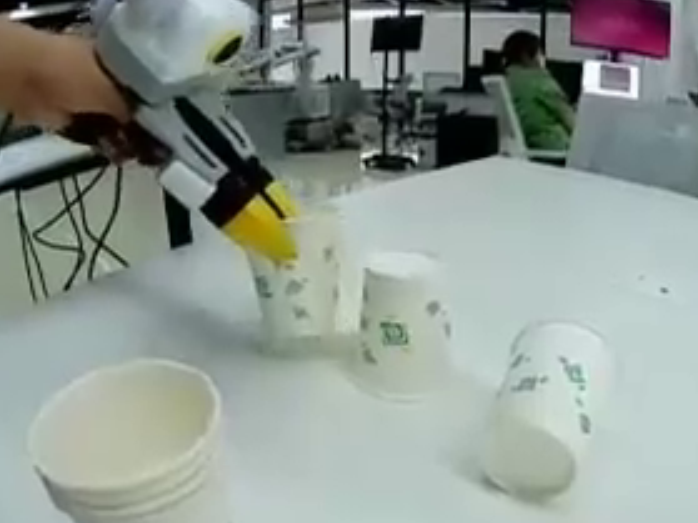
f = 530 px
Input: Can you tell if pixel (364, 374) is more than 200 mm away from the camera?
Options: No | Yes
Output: Yes
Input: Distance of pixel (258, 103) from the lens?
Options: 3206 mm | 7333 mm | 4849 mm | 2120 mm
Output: 4849 mm
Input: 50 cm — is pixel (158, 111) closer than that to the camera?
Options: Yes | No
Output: Yes
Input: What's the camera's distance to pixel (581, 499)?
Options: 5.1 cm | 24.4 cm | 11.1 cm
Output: 24.4 cm
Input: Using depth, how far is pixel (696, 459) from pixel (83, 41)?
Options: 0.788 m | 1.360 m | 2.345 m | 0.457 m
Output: 0.457 m
